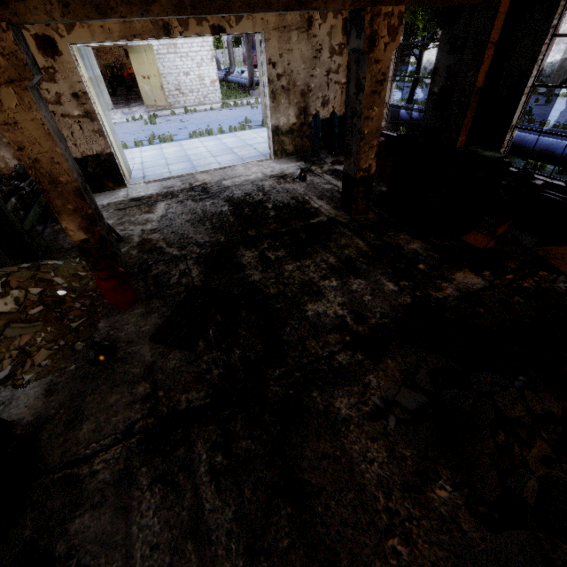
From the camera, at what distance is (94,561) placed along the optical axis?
8.57ft

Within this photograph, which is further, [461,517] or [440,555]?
[461,517]

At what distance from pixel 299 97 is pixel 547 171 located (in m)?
8.66

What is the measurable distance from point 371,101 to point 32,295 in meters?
7.44

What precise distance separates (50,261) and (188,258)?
2759mm

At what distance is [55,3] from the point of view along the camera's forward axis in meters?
3.55

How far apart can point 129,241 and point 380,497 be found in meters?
7.19

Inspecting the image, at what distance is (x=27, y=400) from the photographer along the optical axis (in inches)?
154

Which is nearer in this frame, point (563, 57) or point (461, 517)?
point (461, 517)

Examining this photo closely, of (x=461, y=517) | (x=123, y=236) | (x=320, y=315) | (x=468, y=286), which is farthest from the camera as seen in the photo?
(x=123, y=236)

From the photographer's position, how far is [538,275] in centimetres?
523

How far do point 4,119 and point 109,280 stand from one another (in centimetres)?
254

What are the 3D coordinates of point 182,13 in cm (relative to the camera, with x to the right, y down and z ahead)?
(-146, -388, 408)

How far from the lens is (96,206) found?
5254 mm

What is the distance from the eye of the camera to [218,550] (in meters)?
2.62

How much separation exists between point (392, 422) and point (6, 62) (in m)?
6.60

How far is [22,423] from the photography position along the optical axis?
12.0 feet

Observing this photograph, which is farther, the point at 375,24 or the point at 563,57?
the point at 563,57

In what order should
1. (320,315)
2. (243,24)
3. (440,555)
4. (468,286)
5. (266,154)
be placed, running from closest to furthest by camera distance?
(440,555), (320,315), (468,286), (243,24), (266,154)

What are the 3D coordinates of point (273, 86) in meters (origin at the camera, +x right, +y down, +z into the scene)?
(-0.36, -6.94, 9.98)

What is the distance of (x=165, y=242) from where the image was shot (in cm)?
696

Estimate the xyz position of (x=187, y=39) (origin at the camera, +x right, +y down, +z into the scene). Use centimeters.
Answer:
(-759, -1926, 2238)

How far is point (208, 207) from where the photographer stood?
27.4 feet
